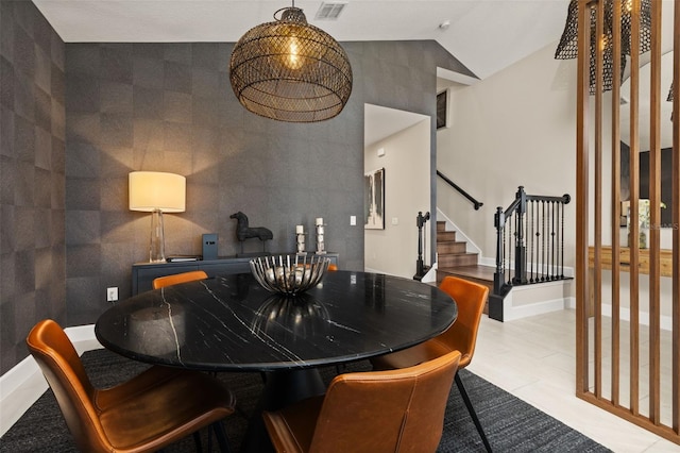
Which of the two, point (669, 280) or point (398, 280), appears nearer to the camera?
point (398, 280)

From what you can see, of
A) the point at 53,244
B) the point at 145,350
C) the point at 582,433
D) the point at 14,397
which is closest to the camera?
the point at 145,350

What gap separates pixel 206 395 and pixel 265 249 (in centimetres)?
239

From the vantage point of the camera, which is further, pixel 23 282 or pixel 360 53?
pixel 360 53

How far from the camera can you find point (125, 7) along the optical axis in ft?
8.53

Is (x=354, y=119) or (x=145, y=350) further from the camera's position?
(x=354, y=119)

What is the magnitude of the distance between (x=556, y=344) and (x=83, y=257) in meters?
4.25

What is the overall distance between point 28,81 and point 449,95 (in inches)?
227

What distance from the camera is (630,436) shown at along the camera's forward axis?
1.60m

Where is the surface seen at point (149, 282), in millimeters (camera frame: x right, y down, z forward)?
(-1630, 477, 2768)

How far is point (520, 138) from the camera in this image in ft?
15.4

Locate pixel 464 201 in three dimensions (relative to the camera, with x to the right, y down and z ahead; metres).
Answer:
(2.19, -0.44, 5.67)

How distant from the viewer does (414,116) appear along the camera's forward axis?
4.71 meters

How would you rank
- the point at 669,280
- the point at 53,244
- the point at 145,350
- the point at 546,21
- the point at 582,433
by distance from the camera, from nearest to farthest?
1. the point at 145,350
2. the point at 582,433
3. the point at 53,244
4. the point at 669,280
5. the point at 546,21

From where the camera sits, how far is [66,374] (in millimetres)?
813

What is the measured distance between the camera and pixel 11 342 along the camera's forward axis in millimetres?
2117

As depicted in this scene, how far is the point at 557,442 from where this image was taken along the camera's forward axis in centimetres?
154

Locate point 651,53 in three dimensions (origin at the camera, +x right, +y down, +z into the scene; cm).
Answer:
(155, -86, 161)

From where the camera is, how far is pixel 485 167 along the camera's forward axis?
529 centimetres

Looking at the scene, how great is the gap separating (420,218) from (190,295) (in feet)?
12.3

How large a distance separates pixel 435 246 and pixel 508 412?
3211mm

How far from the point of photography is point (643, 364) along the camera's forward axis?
242cm

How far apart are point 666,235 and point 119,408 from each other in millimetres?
4347
